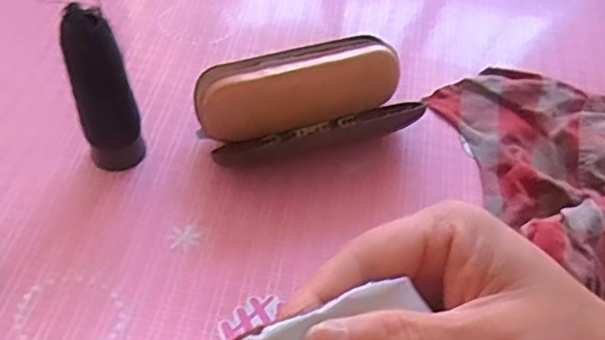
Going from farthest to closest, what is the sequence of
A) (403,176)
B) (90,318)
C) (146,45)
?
(146,45) > (403,176) > (90,318)

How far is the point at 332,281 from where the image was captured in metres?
0.184

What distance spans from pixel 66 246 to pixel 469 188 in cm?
28.2

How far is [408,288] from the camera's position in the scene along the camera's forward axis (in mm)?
188

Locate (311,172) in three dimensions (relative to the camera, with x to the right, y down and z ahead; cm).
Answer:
(0.7, 0.1, 44.3)

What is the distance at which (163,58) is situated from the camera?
50.4 cm

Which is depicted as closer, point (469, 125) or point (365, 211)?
point (365, 211)

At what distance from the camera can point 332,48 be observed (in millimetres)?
469

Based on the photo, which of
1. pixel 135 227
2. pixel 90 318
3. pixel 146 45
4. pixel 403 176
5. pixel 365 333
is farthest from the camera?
pixel 146 45

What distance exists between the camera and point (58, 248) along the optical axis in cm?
39.2

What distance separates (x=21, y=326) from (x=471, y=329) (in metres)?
0.288

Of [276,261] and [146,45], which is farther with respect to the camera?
[146,45]

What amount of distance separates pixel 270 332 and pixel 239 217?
0.823 ft

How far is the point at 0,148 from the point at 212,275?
19.2cm

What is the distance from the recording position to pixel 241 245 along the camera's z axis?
0.401m

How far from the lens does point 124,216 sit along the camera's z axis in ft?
1.341

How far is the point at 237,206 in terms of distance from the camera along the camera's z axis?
0.422 meters

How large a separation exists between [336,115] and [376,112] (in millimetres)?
46

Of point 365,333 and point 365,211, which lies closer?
point 365,333

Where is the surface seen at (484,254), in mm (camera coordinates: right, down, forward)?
(56, 26, 187)

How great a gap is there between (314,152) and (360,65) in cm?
7.1

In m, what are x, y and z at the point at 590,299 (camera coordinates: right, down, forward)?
(0.090, 0.040, 0.189)

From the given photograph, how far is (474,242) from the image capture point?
7.48 inches
